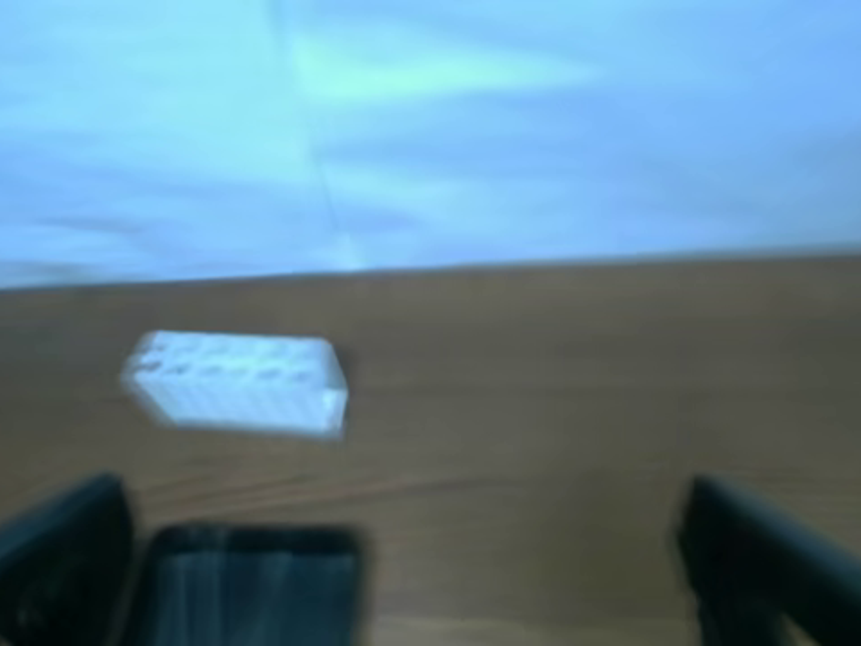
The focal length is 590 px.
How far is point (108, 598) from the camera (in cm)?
9.4
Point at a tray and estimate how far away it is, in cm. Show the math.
Position in the image: (255, 542)
Endpoints: (139, 584), (365, 584)
Span in pixels = 365 - 139 = 226 px
Actual span ≈ 19.3 cm
Depth = focal length × actual span / span in pixels = 590 × 19.3 / 226 = 50.4 cm
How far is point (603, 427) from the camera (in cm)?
53.9
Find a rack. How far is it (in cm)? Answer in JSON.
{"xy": [237, 381], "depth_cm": 52.4}
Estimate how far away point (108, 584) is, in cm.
9.4
